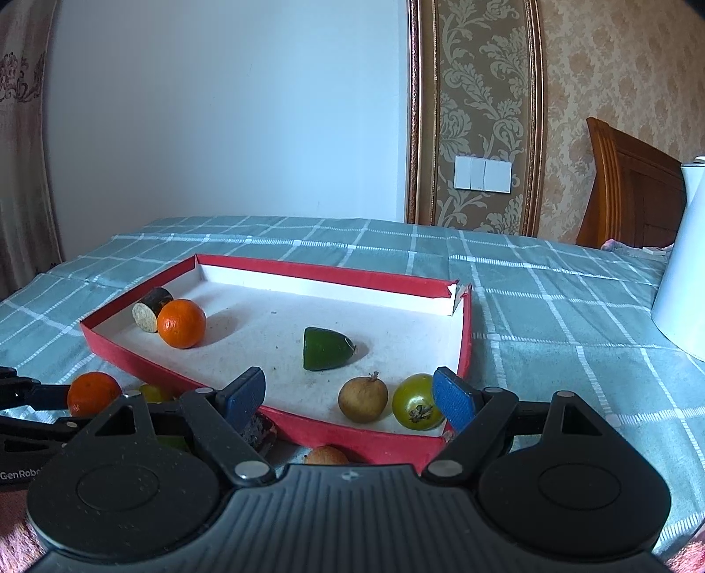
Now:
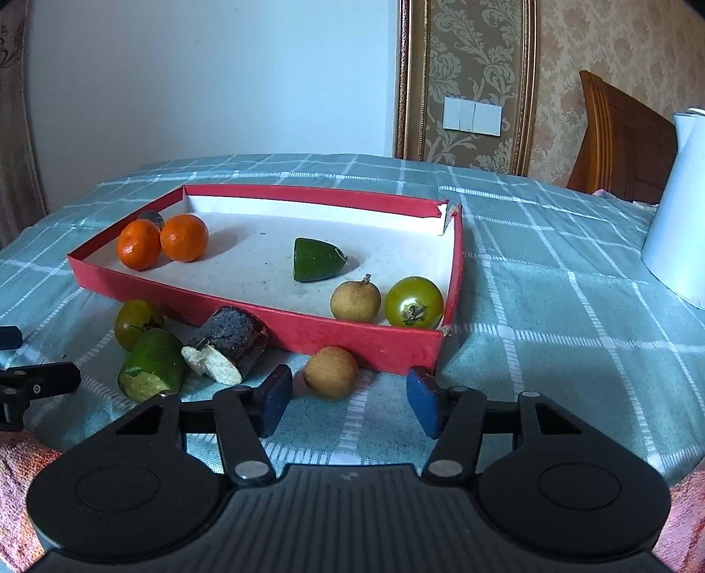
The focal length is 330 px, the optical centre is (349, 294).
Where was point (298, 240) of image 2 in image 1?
[307, 330]
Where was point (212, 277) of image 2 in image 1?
[223, 359]
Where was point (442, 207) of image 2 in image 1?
[452, 288]
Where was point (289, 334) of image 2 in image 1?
[298, 433]
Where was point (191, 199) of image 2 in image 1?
[203, 268]
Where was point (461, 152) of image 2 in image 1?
[472, 212]
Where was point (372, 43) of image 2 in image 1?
[383, 101]
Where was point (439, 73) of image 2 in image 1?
[450, 131]
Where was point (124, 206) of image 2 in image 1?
[137, 265]
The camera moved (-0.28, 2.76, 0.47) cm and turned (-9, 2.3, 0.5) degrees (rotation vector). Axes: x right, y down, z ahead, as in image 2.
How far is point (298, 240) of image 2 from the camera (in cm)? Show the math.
In image 1: (307, 330)
Lens distortion: small
Without the rotation = (307, 330) rotated by (9, -2.3, -0.5) degrees = (294, 278)
Parallax in y = 278 − 240 = 38 px
Pixels from centre = 278 − 294 = -16 px
Depth = (focal length × move down − pixels from centre × move ahead) ÷ parallax = (330 × 2.76 − (-16) × 0.47) ÷ 38 = (910.8 − (-7.52)) ÷ 38 = 918.32 ÷ 38 = 24.2 cm
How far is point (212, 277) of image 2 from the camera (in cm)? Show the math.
In image 1: (223, 359)
Lens distortion: too large to triangulate
Depth by eye ≈ 24.4 cm
